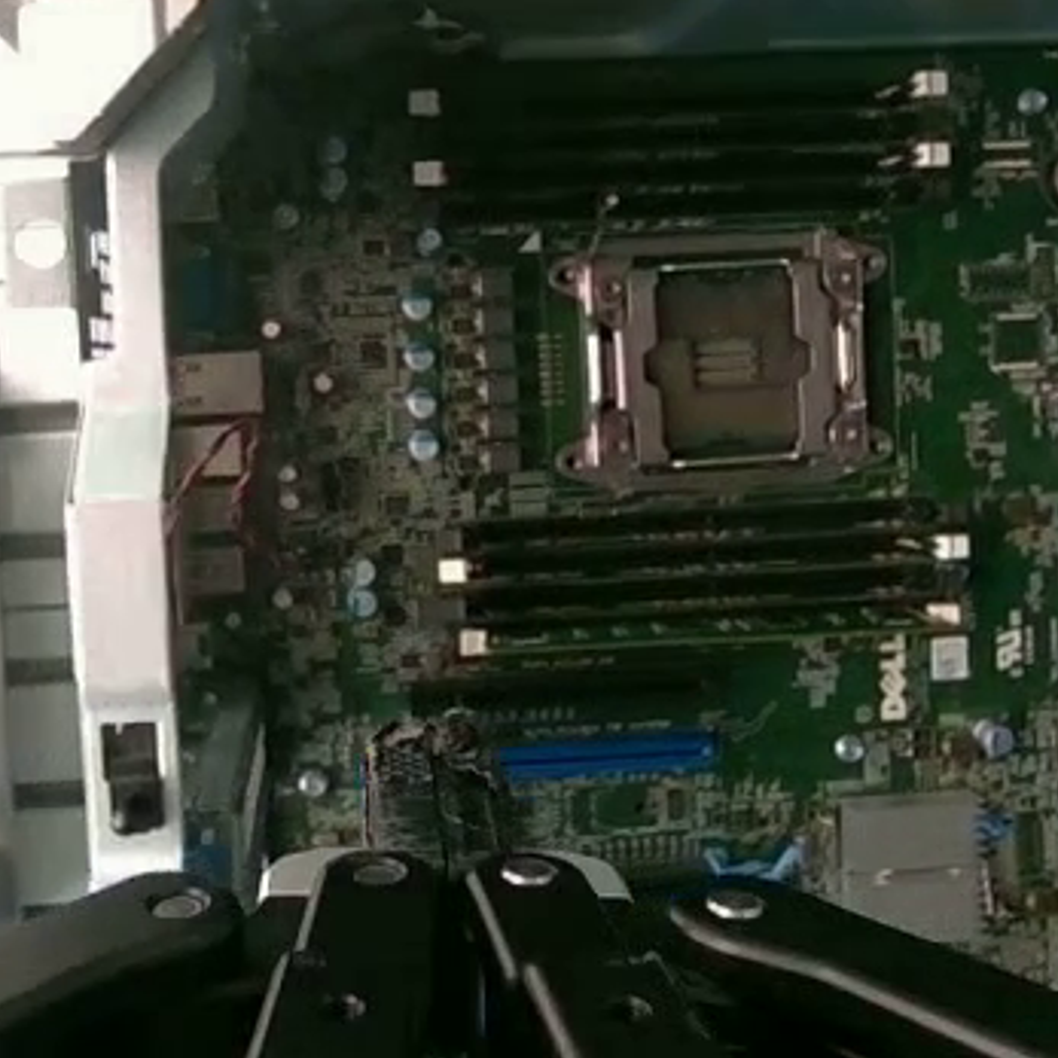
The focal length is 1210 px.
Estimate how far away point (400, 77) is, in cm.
34.7
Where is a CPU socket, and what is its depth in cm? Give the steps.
Position in the image: (727, 343)
Edge pixels: (588, 368), (865, 355)
Span in the image = √((865 - 588)² + (368 - 355)²) = 277 px
Actual span ≈ 8.4 cm
Depth = focal length · actual span / span in the image = 1210 · 8.4 / 277 = 36.7 cm
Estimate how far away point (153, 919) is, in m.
0.098
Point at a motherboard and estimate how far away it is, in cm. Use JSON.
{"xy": [678, 437], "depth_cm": 35.9}
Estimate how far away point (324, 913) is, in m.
0.099
